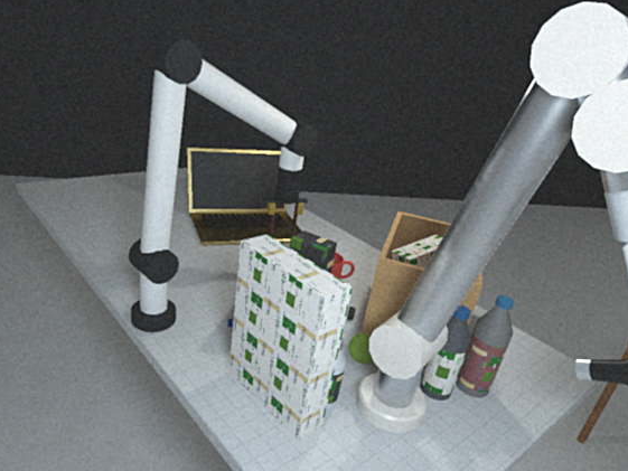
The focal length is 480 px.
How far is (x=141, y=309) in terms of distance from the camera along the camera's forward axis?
3.244 feet

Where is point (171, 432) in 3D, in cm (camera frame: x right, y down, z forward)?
(-46.1, 63.9, 152.2)

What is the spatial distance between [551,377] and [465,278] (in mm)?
518

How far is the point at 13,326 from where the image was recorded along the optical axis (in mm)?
1873

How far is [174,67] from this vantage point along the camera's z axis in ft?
2.628

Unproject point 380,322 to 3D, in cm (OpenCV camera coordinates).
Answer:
(13.7, 18.3, 100.8)

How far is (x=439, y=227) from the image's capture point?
1.199m

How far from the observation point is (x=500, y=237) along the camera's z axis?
680 mm

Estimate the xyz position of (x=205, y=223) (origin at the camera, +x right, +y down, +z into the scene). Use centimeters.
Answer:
(-33.6, -3.6, 148.8)

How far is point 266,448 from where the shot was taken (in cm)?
76.3

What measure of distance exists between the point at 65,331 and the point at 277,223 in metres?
1.024

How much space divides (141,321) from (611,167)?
2.748ft

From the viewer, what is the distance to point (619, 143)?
535mm

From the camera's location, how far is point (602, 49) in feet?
1.737

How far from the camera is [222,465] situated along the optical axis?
4.715ft

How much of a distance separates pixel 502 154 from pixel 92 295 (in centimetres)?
198.8
